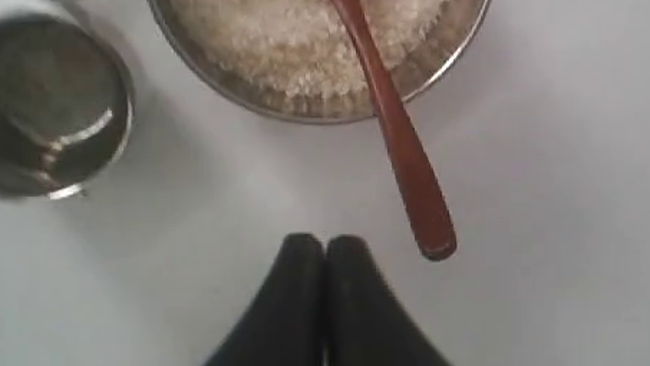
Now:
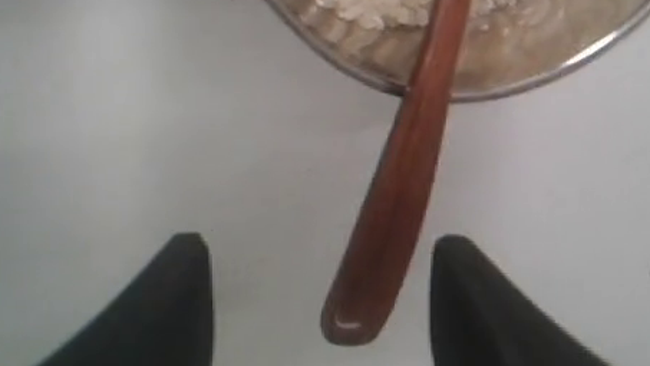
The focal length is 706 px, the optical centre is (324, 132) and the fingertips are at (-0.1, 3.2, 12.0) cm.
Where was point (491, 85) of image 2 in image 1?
[441, 67]
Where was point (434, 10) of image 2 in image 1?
[364, 66]
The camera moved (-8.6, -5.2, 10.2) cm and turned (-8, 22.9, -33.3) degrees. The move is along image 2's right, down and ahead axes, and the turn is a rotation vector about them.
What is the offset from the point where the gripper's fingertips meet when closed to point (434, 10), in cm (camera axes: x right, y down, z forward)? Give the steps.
In image 1: (364, 66)
Lens distortion: small
Without the rotation = (364, 66) rotated by (8, -22.9, 33.3) degrees = (149, -85)
Shift in x = 149 - 434 = -285 px
Pixels from centre = 149 - 324 = -175 px
Depth = (focal length × move right - pixels from centre × move ahead) / shift = (706 × (-8.6) - (-175) × 10.2) / (-285) = (-6071.6 - (-1785)) / (-285) = -4286.6 / (-285) = 15.0 cm
Right of the camera = (x - centre x) × depth / focal length = (434 - 324) × 15.0 / 706 = 2.3 cm
Down from the camera = (y - centre y) × depth / focal length = (10 - 132) × 15.0 / 706 = -2.6 cm
From the fingertips = (right, down, depth) - fingertips = (2.3, -2.6, 15.0) - (-0.1, 3.2, 12.0) = (2.4, -5.8, 3.0) cm
Between the fingers? no
